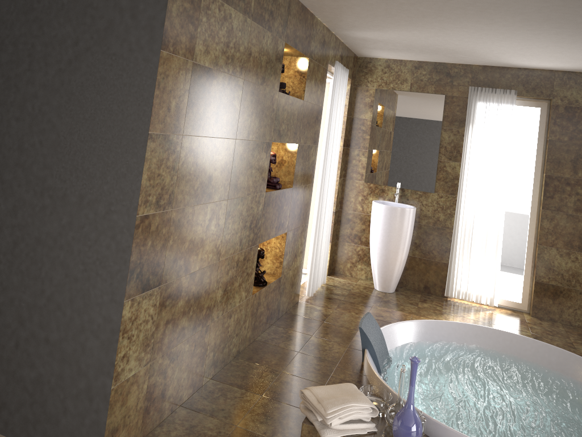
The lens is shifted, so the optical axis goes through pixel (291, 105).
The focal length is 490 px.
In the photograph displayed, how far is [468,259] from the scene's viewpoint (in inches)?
202

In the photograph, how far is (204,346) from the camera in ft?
9.19

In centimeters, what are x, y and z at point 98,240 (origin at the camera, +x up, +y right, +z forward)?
(-59, -84, 213)

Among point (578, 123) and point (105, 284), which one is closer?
point (105, 284)

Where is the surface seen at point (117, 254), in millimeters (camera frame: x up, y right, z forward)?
(-633, -738, 2094)

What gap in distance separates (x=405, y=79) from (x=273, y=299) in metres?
2.87

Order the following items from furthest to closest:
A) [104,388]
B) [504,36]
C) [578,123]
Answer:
[578,123]
[504,36]
[104,388]

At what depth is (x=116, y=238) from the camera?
6.91 feet

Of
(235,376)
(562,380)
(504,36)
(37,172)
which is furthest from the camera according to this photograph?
(504,36)

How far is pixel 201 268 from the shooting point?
8.75ft

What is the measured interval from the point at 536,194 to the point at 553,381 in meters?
2.16

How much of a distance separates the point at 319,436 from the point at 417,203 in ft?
10.9

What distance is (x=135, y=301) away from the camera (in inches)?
84.0

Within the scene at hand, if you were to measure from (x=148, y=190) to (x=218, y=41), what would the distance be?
872 mm

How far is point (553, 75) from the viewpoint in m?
5.06

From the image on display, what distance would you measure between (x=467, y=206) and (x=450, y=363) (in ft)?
6.83

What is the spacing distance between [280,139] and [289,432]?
180cm

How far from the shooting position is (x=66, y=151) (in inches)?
88.1

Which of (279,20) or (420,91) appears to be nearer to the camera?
(279,20)

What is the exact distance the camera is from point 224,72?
269 cm

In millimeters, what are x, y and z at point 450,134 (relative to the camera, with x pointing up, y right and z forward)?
(-310, 1737, 5333)

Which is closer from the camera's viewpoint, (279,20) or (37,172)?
(37,172)

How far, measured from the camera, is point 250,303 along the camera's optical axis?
338 centimetres
